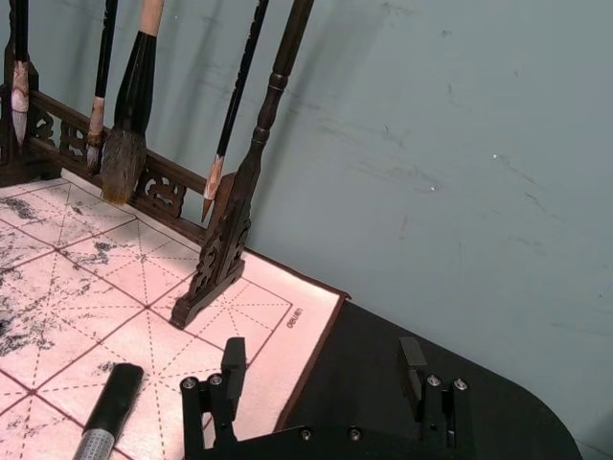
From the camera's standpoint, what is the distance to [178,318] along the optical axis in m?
0.303

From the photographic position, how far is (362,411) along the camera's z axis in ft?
0.961

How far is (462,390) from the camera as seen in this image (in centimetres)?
13.8

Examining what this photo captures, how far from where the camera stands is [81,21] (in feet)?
1.406

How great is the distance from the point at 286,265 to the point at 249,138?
0.147 meters

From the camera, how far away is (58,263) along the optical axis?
31.7 cm

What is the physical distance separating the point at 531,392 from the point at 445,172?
0.258 m

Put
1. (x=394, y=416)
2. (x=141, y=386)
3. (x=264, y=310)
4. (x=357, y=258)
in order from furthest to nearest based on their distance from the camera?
(x=357, y=258)
(x=264, y=310)
(x=394, y=416)
(x=141, y=386)

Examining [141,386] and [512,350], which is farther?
[512,350]

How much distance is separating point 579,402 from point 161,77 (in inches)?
22.63

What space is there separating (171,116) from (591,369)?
1.721 ft

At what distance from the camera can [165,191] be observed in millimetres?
328

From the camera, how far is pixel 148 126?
43.3cm

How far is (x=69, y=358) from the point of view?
250 mm

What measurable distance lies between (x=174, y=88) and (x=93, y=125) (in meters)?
0.121

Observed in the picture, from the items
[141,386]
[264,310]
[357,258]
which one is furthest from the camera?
[357,258]

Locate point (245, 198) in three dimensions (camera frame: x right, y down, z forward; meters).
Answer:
(-0.049, -0.026, 0.299)

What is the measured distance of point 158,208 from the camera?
0.335 meters

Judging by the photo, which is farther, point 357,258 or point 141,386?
point 357,258

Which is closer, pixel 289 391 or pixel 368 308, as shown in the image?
pixel 289 391

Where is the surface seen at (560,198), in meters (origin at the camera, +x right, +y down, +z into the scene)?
(0.233, -0.030, 0.343)

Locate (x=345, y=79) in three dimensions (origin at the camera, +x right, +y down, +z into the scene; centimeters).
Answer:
(3.6, -14.7, 36.2)

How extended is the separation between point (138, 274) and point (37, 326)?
90 millimetres
